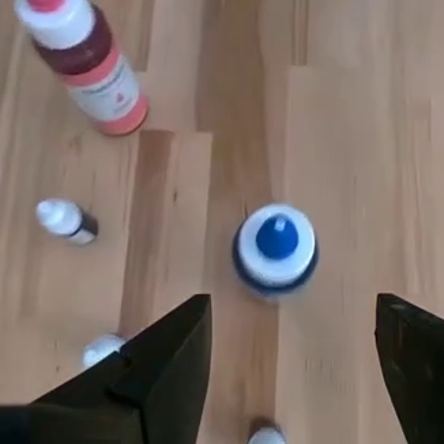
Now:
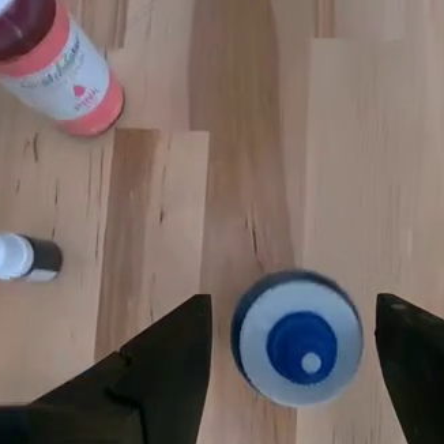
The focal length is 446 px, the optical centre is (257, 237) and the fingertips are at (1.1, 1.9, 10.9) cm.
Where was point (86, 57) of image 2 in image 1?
[127, 75]
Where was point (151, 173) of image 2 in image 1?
[167, 164]
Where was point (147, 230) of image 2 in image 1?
[164, 207]
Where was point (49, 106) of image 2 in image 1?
[96, 109]
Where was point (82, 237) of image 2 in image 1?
[113, 211]
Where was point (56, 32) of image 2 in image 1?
[111, 55]
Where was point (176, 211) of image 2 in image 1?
[186, 192]
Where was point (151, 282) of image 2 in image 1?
[167, 245]
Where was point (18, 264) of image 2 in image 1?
[71, 224]
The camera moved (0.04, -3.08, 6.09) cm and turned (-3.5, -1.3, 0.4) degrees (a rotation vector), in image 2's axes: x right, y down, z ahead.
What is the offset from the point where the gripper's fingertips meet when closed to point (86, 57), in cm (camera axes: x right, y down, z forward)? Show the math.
Match in image 1: (127, 75)
Lens distortion: small
Corrected for the turn = (127, 75) rotated by (3.5, 1.3, -0.4) degrees = (134, 45)
Disparity in x = 134 - 86 = 48 px
Pixels from centre = 134 - 257 = -123 px
Depth = (focal length · move right - pixels from centre · move ahead) / disparity = (446 · 0.04 - (-123) · 6.09) / 48 = (17.84 - (-749.07)) / 48 = 766.91 / 48 = 16.0 cm
Right of the camera = (x - centre x) · depth / focal length = (86 - 257) · 16.0 / 446 = -6.1 cm
Down from the camera = (y - centre y) · depth / focal length = (57 - 237) · 16.0 / 446 = -6.5 cm
Offset = (right, down, depth) - fingertips = (-6.1, -6.5, 16.0) - (1.1, 1.9, 10.9) = (-7.2, -8.4, 5.1) cm
Between the fingers? no
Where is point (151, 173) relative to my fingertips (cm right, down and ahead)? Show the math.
Match in image 1: (167, 164)
Lens distortion: small
Corrected for the turn = (167, 164) rotated by (3.5, 1.3, -0.4) degrees = (176, 137)
Disparity in y = 137 - 173 = -36 px
Pixels from centre = 137 - 237 = -100 px
Depth = (focal length · move down - pixels from centre · move ahead) / disparity = (446 · (-3.08) - (-100) · 6.09) / (-36) = (-1373.68 - (-609)) / (-36) = -764.68 / (-36) = 21.2 cm
Right of the camera = (x - centre x) · depth / focal length = (151 - 257) · 21.2 / 446 = -5.0 cm
Down from the camera = (y - centre y) · depth / focal length = (173 - 237) · 21.2 / 446 = -3.0 cm
Offset = (right, down, depth) - fingertips = (-5.0, -3.0, 21.2) - (1.1, 1.9, 10.9) = (-6.1, -4.9, 10.3) cm
Between the fingers? no
